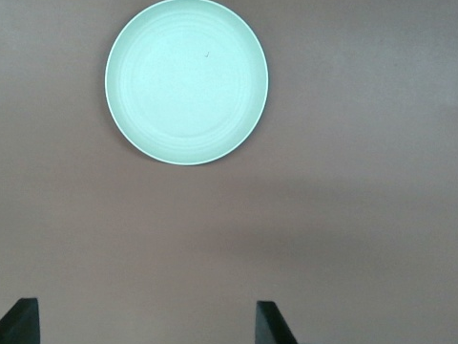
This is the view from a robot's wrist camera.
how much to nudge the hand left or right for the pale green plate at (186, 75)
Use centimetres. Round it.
Centering the tool tip on the pale green plate at (186, 75) calls for a sideways translation of 3 centimetres right.
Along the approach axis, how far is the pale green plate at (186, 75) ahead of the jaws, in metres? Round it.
The approach depth from the fingertips to the pale green plate at (186, 75) is about 0.38 metres.
